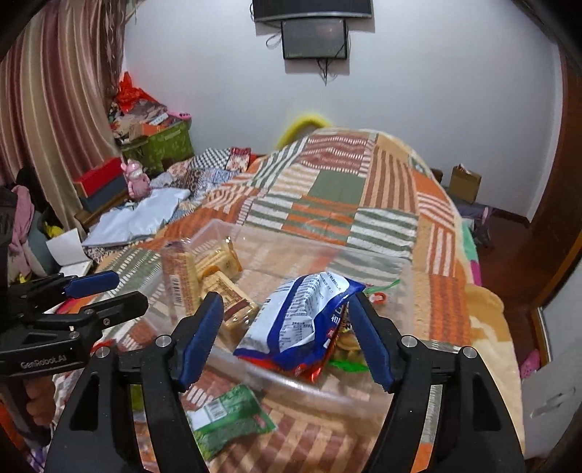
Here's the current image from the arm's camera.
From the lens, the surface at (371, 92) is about 112.3 centimetres away.
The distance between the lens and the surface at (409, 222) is 37.5 centimetres.
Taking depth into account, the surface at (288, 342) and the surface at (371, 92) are 151.2 centimetres apart.
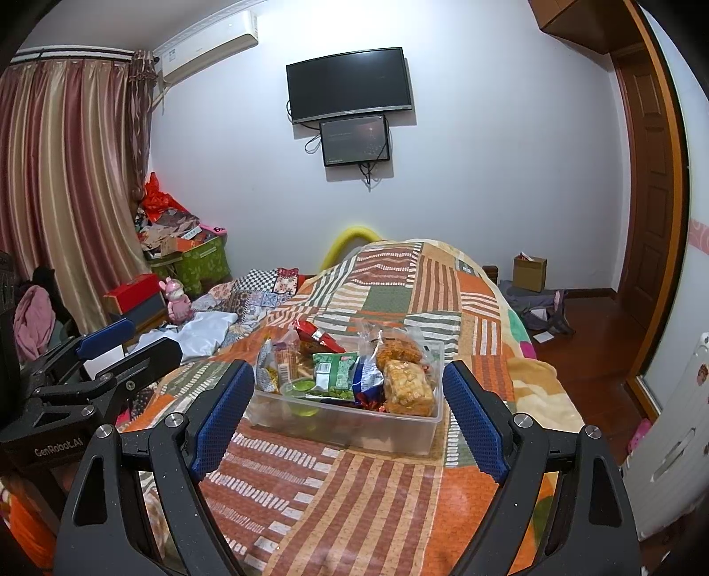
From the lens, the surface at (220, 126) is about 155.0 centimetres away.
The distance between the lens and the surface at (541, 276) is 126.9 centimetres.
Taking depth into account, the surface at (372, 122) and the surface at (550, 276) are 160.2 centimetres apart.
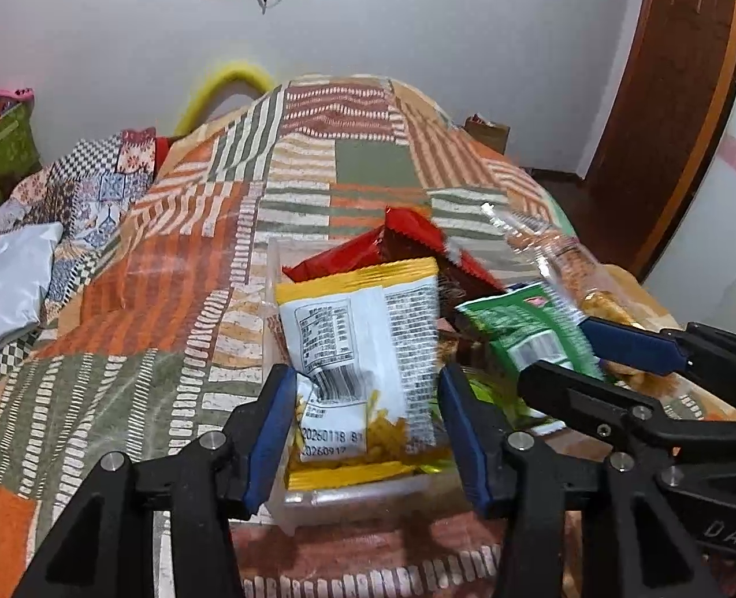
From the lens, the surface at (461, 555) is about 14.7 centimetres away.
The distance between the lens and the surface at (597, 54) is 138.7 centimetres.
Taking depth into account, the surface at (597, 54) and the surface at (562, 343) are 230.0 centimetres apart.
